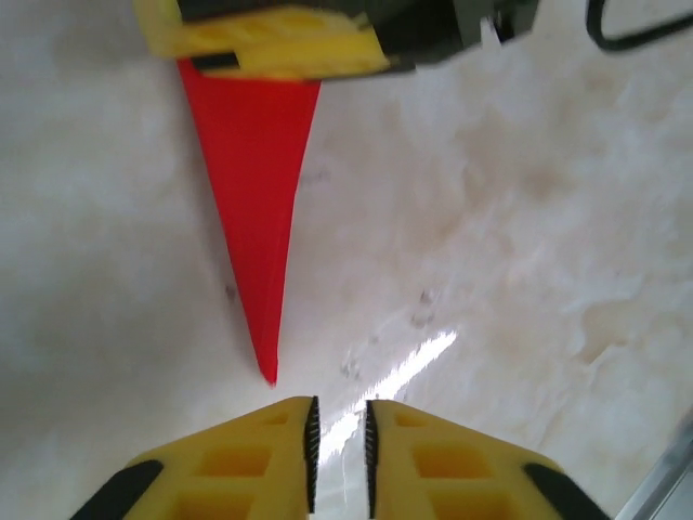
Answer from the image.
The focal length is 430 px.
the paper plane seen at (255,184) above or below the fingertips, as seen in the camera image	Above.
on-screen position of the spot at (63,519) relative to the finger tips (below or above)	Below.
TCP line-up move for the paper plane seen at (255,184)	3.4cm left / 2.7cm up.
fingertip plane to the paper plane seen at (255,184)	9.1cm.
